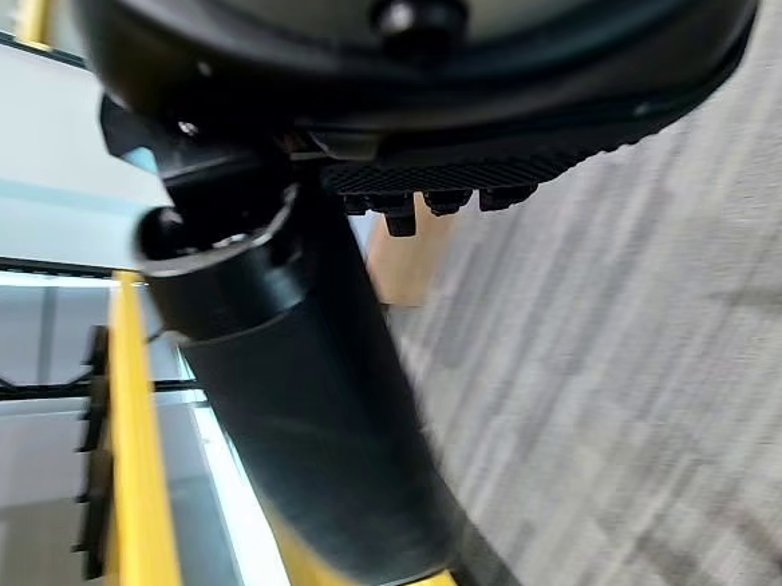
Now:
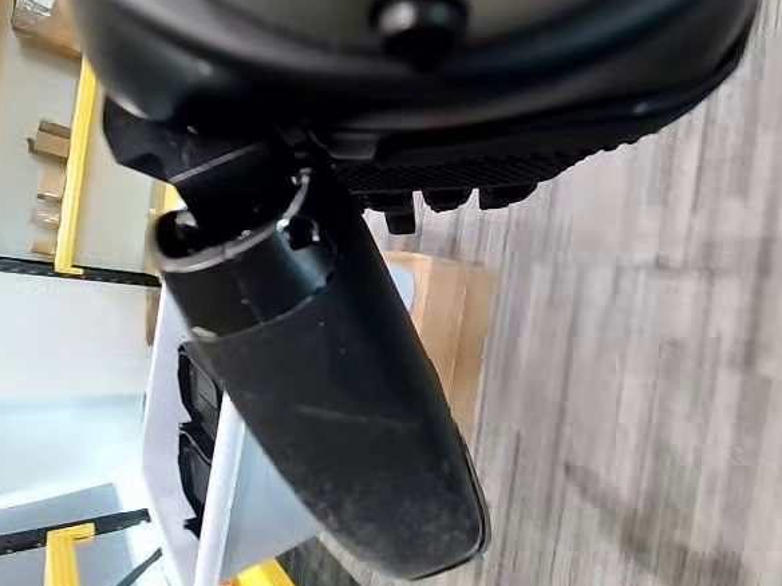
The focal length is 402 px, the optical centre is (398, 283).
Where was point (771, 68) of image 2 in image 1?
out of view
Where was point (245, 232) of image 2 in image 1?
on the gripper
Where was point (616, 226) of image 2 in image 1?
hidden
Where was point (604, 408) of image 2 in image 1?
[542, 223]
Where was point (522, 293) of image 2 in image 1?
hidden
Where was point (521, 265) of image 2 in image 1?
hidden
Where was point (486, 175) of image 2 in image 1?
on the gripper
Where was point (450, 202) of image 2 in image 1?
on the gripper
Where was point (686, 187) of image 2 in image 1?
hidden
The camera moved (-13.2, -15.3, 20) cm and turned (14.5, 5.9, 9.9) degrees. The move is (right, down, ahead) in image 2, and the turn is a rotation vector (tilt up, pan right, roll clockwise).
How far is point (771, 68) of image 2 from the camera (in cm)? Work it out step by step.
In image 1: out of view, so can't triangulate
Depth by eye ≈ 52.7 cm
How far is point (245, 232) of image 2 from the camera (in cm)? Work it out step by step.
In image 1: it moves with the camera, so can't triangulate
Depth by eye ≈ 6.8 cm
